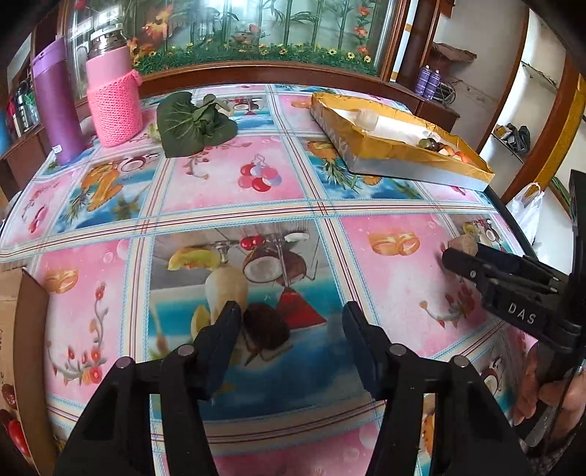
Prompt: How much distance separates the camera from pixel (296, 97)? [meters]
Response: 0.342 meters

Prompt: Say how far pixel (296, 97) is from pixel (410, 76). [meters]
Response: 1.301 meters

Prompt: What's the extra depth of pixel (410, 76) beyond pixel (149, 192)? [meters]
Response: 0.816 meters

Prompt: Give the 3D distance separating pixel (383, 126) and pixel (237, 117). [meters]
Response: 0.243 meters

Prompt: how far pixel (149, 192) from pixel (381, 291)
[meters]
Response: 0.214 meters

